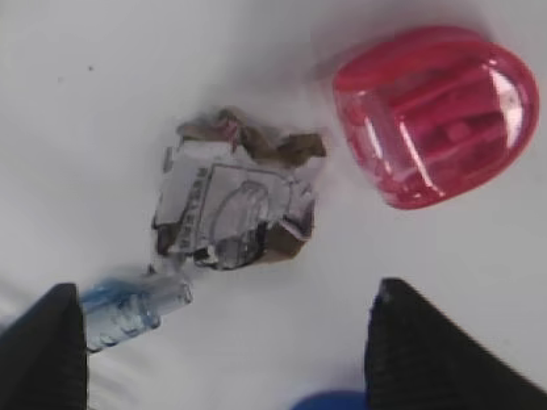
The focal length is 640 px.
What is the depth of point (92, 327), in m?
0.174
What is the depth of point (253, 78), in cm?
15.6
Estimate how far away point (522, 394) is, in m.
0.080
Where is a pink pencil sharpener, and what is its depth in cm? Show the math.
Position in the image: (437, 114)
Opposite edges: (351, 148), (530, 70)
Apparent size = √((530 − 351)² + (148 − 70)²) = 195 px
Actual size ≈ 4.1 cm
Depth = focal length × actual size / apparent size = 640 × 4.1 / 195 = 13.5 cm
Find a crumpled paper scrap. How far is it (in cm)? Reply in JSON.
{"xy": [229, 205], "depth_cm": 14.0}
